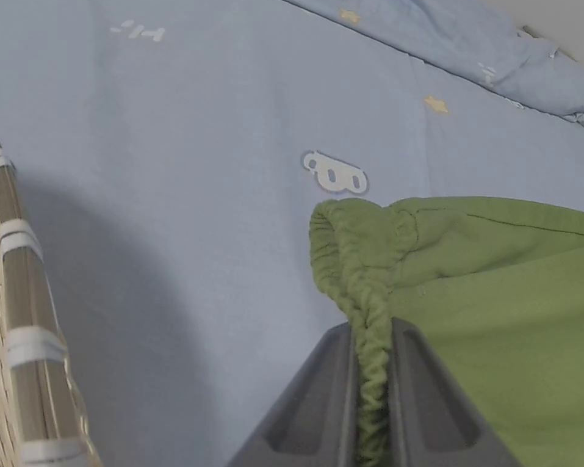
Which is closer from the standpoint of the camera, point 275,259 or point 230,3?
point 275,259

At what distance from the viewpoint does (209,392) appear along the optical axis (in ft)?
0.460

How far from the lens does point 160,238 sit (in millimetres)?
168

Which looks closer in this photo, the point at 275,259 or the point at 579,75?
the point at 275,259

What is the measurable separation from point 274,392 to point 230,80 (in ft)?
0.730

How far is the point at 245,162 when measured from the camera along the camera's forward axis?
206 mm

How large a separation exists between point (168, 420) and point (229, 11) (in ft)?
1.178

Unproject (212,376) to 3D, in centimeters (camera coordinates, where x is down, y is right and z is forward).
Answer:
(6.5, -3.8, 14.4)

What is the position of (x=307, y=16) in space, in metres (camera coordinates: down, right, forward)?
(-0.272, 0.009, 0.342)

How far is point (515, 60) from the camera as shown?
38.4cm

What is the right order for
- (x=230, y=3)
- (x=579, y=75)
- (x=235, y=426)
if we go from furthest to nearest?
(x=579, y=75) > (x=230, y=3) > (x=235, y=426)

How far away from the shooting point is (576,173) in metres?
0.349

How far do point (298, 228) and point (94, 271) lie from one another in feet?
0.370

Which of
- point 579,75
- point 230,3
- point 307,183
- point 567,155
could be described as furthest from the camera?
point 579,75

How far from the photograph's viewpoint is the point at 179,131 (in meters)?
0.204

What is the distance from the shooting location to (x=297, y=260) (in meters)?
0.183

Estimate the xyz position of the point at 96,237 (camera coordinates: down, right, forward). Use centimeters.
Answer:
(0.6, -10.2, 15.9)

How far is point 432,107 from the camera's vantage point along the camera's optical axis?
312 millimetres

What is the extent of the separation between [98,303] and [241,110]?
0.526 feet

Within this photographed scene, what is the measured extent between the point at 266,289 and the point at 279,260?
18 millimetres

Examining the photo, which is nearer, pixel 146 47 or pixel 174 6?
pixel 146 47

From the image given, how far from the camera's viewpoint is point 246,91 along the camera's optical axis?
24.1cm
